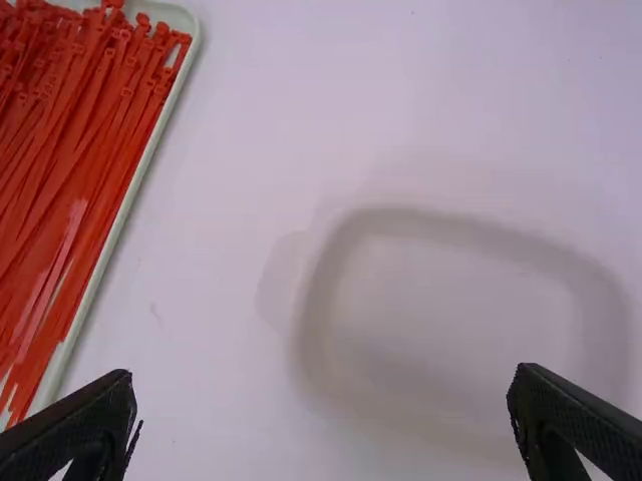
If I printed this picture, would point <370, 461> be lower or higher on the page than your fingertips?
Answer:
lower
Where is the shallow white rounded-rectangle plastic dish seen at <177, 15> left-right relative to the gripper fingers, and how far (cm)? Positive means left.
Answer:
13.0
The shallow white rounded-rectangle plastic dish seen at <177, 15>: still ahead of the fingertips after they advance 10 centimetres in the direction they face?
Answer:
yes
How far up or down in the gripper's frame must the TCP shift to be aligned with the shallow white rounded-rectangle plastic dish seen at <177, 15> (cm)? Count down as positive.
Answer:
-10.5
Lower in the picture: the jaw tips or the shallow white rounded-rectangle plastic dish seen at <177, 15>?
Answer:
the jaw tips
